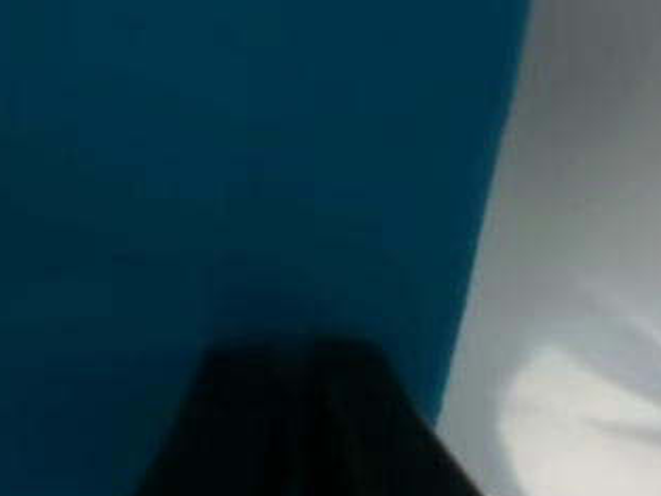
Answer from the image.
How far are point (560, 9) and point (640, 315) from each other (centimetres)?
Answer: About 3.9cm.
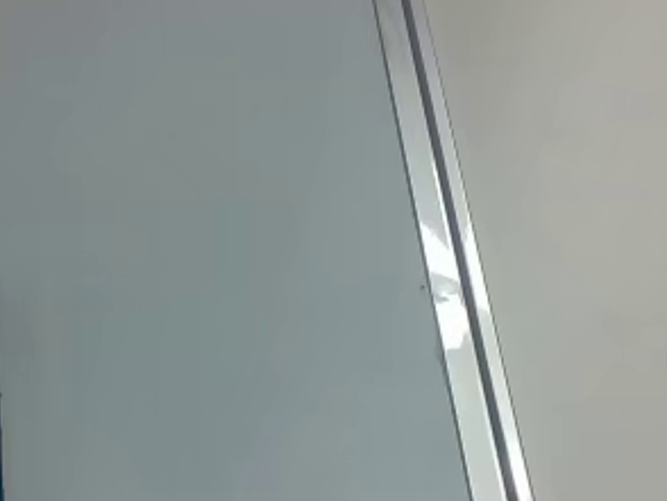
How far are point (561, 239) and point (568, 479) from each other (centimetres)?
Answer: About 9.2cm.
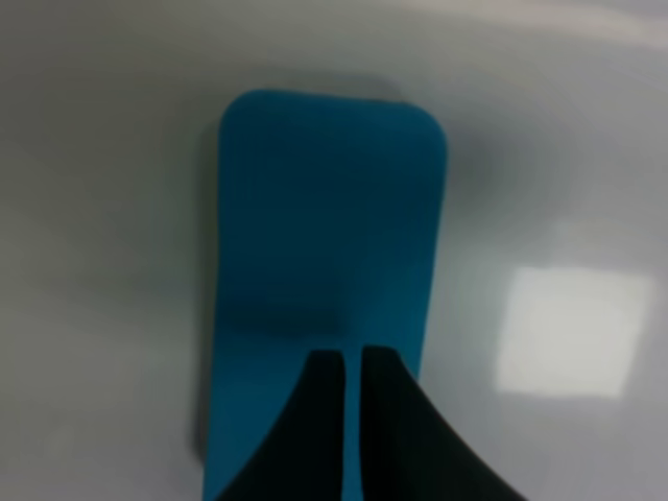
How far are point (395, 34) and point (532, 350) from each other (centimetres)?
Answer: About 8.9cm.
